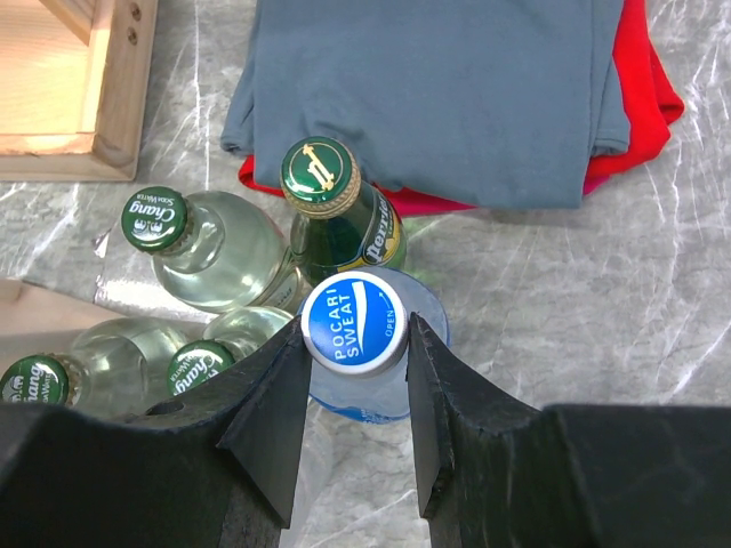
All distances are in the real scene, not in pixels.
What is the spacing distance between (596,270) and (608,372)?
0.245 feet

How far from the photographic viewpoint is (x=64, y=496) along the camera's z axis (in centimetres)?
3.8

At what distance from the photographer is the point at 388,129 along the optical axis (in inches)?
11.57

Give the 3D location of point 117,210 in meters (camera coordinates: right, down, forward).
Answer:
(-0.206, -0.049, 0.357)

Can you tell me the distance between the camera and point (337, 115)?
0.981 ft

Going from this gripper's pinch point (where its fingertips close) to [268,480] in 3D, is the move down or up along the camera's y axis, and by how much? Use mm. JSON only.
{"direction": "down", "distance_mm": 24}

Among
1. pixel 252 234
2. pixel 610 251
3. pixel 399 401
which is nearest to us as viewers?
pixel 399 401

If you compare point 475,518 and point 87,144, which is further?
point 87,144

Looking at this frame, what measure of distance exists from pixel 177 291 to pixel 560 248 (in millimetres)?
264

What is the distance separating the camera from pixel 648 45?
1.047 ft

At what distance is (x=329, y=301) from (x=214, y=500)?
0.231ft

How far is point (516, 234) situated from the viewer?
33.8 centimetres

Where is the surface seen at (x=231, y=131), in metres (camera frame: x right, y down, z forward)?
(-0.106, -0.103, 0.331)

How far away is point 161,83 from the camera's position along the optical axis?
0.373m

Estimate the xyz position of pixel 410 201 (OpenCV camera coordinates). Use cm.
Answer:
(2.7, -5.2, 33.2)

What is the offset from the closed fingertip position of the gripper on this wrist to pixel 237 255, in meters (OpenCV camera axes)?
(-0.060, -0.026, 0.065)

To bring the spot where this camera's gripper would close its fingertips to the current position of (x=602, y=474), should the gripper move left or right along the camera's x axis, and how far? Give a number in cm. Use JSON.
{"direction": "right", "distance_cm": 2.1}

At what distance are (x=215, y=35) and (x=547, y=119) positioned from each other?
28.1cm

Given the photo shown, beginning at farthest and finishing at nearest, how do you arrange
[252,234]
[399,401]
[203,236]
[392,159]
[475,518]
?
1. [392,159]
2. [252,234]
3. [203,236]
4. [399,401]
5. [475,518]

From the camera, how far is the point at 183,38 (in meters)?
0.379

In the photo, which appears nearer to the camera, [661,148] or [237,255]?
[237,255]

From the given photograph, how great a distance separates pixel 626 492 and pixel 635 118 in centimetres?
34.1

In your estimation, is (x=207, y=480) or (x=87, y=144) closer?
(x=207, y=480)

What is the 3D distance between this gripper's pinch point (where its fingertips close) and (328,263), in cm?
7.2

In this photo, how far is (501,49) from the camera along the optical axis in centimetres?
31.0

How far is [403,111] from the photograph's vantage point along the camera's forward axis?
0.296m

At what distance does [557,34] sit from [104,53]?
32.3 centimetres
